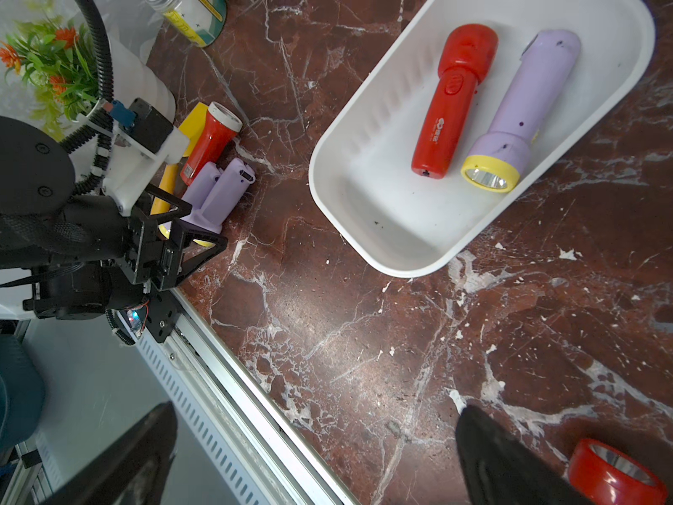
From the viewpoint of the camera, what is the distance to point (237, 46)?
0.43m

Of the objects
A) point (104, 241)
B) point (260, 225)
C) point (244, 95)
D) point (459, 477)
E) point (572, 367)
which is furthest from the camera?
point (244, 95)

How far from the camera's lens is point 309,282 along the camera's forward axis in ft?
1.16

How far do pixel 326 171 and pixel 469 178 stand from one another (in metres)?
0.14

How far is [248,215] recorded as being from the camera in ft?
1.30

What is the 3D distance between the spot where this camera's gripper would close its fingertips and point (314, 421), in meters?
0.28

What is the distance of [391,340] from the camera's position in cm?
31.2

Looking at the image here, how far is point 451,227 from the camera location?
296 mm

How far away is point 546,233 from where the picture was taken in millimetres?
270

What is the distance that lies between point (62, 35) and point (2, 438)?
0.69m

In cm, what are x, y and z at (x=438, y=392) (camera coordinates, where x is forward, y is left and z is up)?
(29.2, -9.9, -12.9)

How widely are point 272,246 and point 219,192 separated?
0.10 metres

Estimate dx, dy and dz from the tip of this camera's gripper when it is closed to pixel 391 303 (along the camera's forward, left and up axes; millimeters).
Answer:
(220, -65, 0)

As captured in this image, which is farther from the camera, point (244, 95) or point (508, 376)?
point (244, 95)

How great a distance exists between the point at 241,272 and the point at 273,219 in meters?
0.09

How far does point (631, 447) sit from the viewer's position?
24.1cm

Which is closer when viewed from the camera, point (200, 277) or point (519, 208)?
point (519, 208)

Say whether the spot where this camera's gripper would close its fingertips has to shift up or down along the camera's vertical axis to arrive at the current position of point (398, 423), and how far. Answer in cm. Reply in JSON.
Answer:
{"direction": "down", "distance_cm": 11.6}

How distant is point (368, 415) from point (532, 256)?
0.22 meters

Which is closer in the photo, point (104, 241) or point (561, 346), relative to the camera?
point (104, 241)

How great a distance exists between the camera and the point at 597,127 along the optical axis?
263 millimetres

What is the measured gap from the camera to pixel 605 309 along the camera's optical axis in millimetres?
252

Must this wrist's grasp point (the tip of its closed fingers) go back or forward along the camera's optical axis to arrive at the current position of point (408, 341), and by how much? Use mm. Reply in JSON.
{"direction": "forward", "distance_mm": 211}

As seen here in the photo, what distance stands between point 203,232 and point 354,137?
0.19 meters

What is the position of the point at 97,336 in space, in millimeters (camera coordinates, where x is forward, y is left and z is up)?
(507, 460, -150)

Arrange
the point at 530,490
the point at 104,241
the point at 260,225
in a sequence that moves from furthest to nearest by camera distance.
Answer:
the point at 260,225
the point at 104,241
the point at 530,490

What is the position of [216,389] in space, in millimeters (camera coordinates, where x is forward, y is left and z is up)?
(392, 173, -183)
